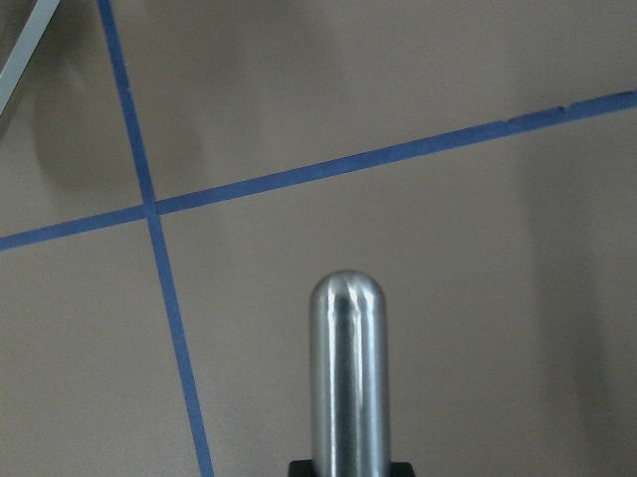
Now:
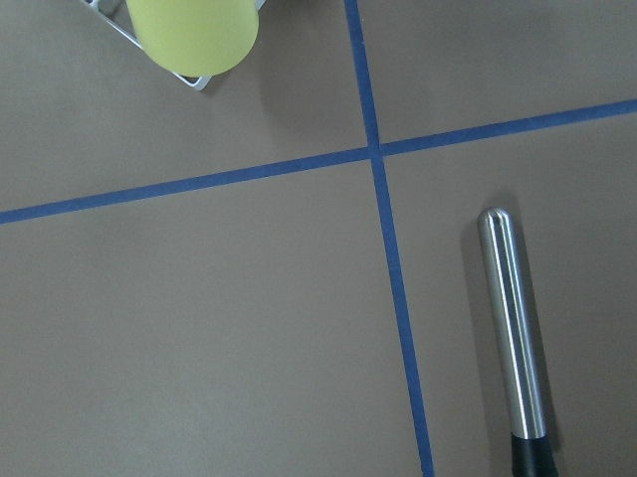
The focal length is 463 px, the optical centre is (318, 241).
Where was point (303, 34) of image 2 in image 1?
[70, 84]
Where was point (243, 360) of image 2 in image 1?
[34, 440]
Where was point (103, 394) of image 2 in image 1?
out of view
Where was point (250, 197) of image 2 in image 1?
[30, 263]
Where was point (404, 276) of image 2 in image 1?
[190, 351]
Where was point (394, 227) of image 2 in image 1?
[176, 294]
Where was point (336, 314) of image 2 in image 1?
[123, 393]
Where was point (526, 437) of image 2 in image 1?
out of view
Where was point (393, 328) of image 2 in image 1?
[182, 410]
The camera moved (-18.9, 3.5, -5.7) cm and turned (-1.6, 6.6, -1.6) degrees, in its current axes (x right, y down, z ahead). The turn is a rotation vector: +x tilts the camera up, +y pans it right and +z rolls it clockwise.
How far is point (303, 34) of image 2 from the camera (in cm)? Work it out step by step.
In image 1: (70, 84)
Lens distortion: small
Without the rotation = (70, 84) rotated by (1.6, -6.6, 1.6) degrees = (-1, 49)
Parallax in x = -1 - 303 = -304 px
Pixels from centre = -1 - 318 = -319 px
Depth = (focal length * move right - pixels from centre * move ahead) / parallax = (463 * (-18.9) - (-319) * (-5.7)) / (-304) = (-8750.7 - 1818.3) / (-304) = -10569 / (-304) = 34.8 cm
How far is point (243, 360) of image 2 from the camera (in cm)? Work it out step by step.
In image 1: (34, 440)
Lens distortion: small
Without the rotation = (34, 440) rotated by (1.6, -6.6, 1.6) degrees = (-47, 431)
Parallax in x = -47 - 243 = -290 px
Pixels from centre = -47 - 318 = -365 px
Depth = (focal length * move right - pixels from centre * move ahead) / parallax = (463 * (-18.9) - (-365) * (-5.7)) / (-290) = (-8750.7 - 2080.5) / (-290) = -10831.2 / (-290) = 37.3 cm
